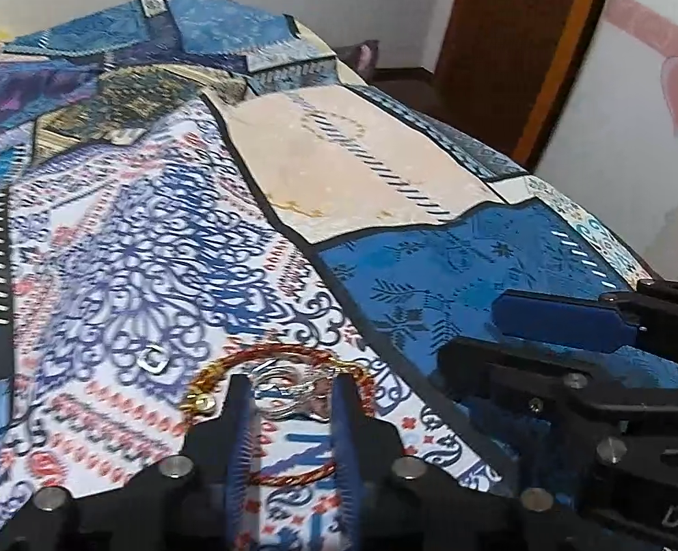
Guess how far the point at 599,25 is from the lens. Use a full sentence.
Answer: The photo places the point at 599,25 at a depth of 826 mm.
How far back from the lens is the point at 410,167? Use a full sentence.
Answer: The point at 410,167 is at a depth of 299 mm.
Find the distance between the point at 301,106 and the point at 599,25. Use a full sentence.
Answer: From the point at 301,106 to the point at 599,25 it is 1036 mm.
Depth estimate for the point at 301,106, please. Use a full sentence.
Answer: The point at 301,106 has a depth from the camera of 350 mm.
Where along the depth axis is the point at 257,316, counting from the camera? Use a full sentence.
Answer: The point at 257,316 sits 164 mm from the camera.
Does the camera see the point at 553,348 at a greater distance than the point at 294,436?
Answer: Yep
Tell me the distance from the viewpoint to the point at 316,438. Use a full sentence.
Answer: From the viewpoint of this photo, the point at 316,438 is 130 mm away.
